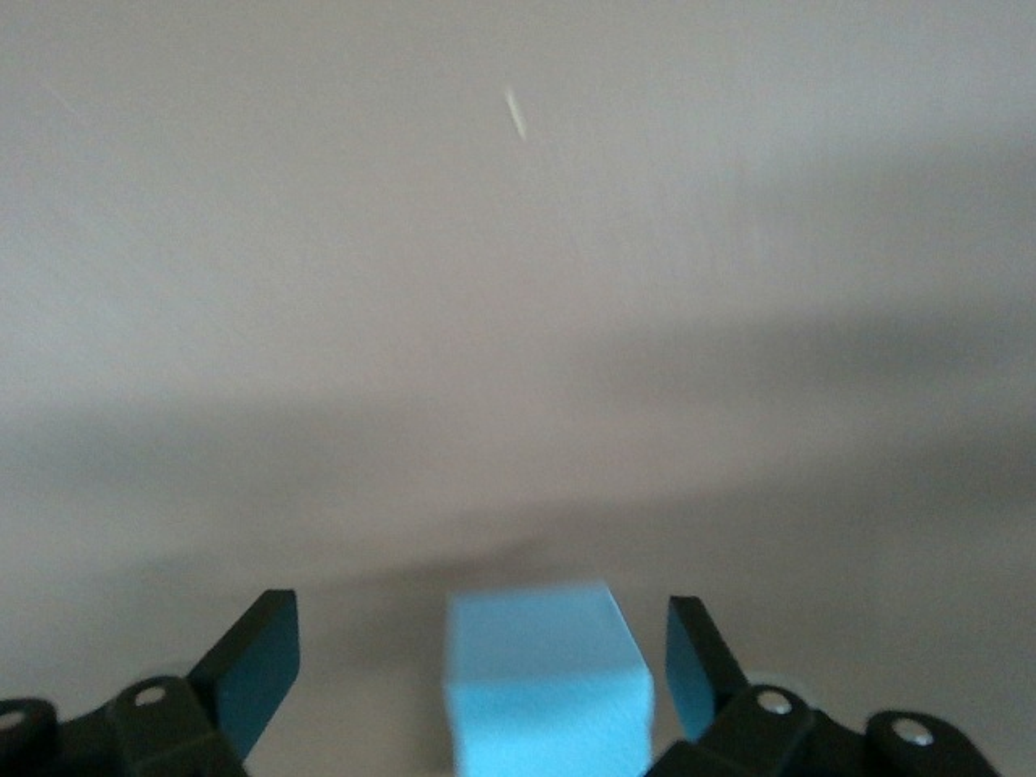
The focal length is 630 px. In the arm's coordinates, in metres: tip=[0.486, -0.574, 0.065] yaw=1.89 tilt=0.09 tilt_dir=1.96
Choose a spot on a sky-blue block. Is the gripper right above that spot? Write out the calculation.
Sky-blue block: pixel (547, 682)
Going straight down, the gripper lands at: (479, 552)
Gap right in the picture ≈ 0.017 m
Gap up in the picture ≈ -0.018 m
Picture right, in the arm's axes = (cos(yaw), sin(yaw)) = (cos(1.89), sin(1.89)) = (-0.314, 0.949)
Picture up, in the arm's axes = (-sin(yaw), cos(yaw)) = (-0.949, -0.314)
Move = gap right × picture right + gap up × picture up = 0.017 × (-0.314, 0.949) + (-0.018) × (-0.949, -0.314) = (0.012, 0.022) m
Goal = tip + move = (0.486, -0.574) + (0.012, 0.022) = (0.498, -0.552) m
Length of the move = √(0.012² + 0.022²) = 0.025 m
Lined up (within 0.02 m)? 0.025 ≥ 0.02, so no
